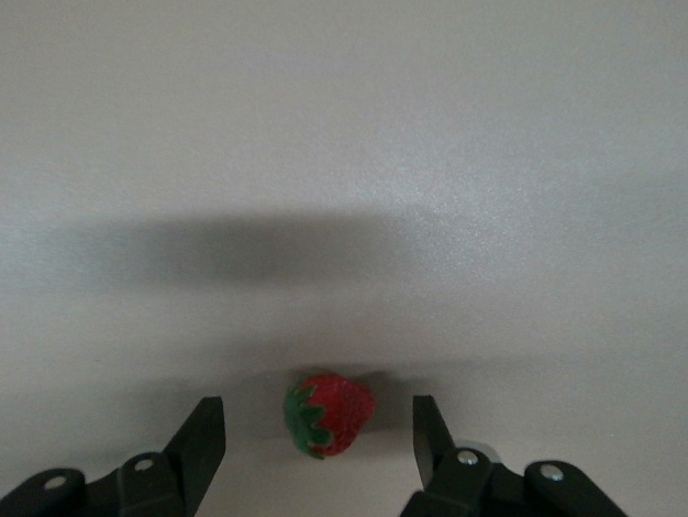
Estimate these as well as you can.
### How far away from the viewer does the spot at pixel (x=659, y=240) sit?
0.170 m

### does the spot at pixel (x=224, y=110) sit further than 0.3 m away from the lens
no

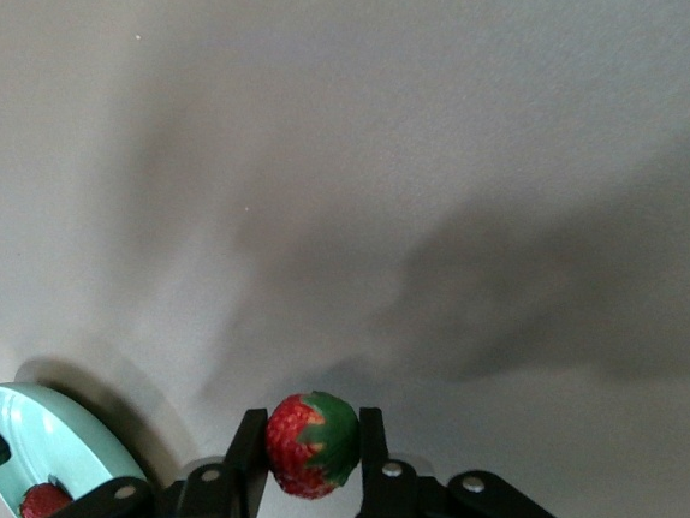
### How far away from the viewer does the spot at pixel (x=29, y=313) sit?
0.306 m

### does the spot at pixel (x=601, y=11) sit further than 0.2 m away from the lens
no

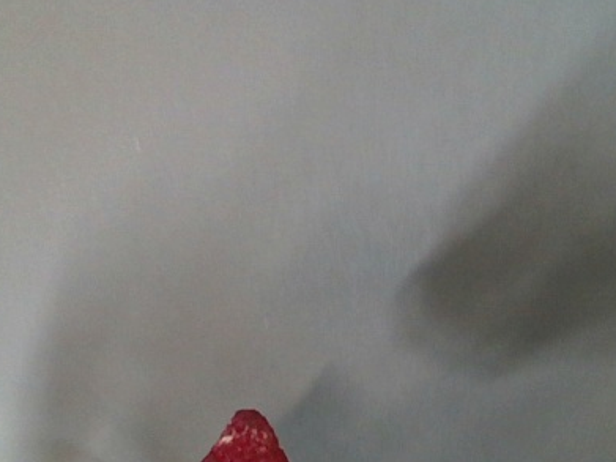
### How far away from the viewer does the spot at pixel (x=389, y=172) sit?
0.191 m

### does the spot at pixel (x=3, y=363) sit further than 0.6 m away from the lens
no

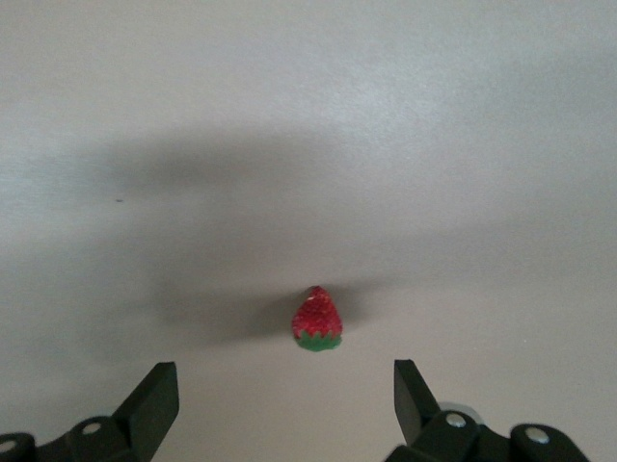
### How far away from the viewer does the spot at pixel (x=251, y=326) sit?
0.243 m

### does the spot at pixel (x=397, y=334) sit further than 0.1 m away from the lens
yes

